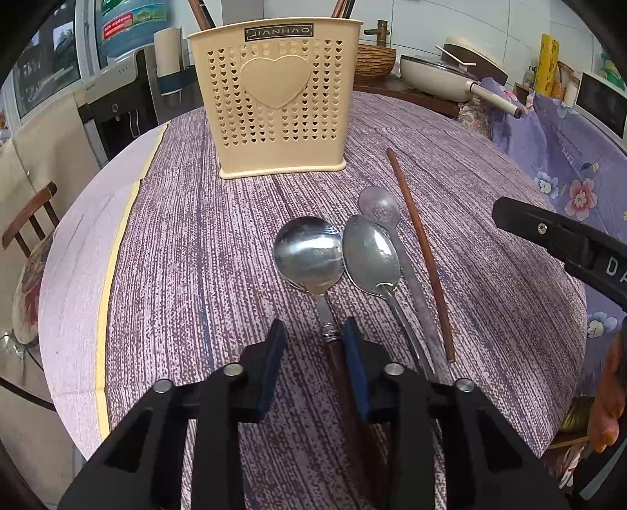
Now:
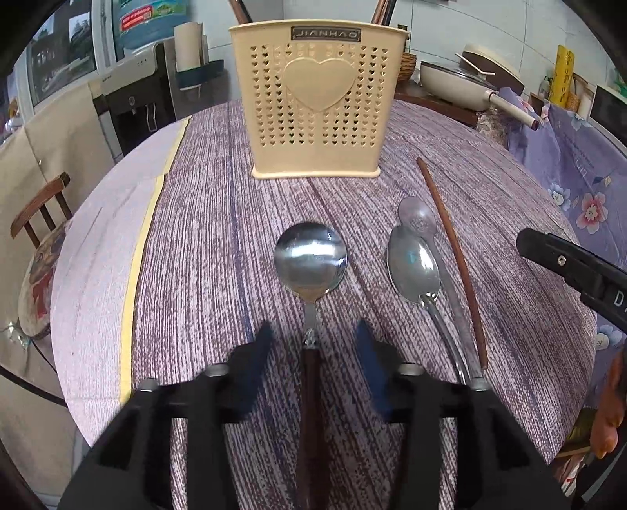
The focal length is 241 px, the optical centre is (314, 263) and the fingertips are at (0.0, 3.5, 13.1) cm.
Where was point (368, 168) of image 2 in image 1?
[333, 161]
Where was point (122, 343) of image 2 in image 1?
[98, 340]
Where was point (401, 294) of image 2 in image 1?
[358, 285]
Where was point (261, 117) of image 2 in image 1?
[223, 119]
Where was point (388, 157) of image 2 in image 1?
[356, 149]
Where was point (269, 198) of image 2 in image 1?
[233, 197]
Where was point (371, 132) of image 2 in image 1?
[332, 124]
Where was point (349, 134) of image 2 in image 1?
[309, 128]
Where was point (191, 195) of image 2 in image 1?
[163, 199]
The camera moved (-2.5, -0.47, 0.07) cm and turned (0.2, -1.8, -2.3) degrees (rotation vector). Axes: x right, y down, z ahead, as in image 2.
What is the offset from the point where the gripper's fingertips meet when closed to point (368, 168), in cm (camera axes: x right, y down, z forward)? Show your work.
Match in image 1: (333, 161)
Lens distortion: too large to triangulate
Estimated depth ≈ 22.6 cm
Right of the camera ≈ 5.5 cm
Down from the camera ≈ -9.6 cm
Offset = (right, down, depth) - fingertips = (5.5, -9.6, 22.6) - (0.0, 3.5, 13.1) = (5.5, -13.1, 9.5) cm
Would the fingertips close on that exact spot? no
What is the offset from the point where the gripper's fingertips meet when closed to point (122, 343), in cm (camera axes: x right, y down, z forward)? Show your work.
Match in image 1: (98, 340)
Lens distortion: too large to triangulate
Estimated depth ≈ 11.8 cm
Right of the camera ≈ -13.0 cm
Down from the camera ≈ 5.5 cm
Offset = (right, down, depth) - fingertips = (-13.0, 5.5, 11.8) - (0.0, 3.5, 13.1) = (-13.0, 2.0, -1.3) cm
Would the fingertips close on that exact spot? no
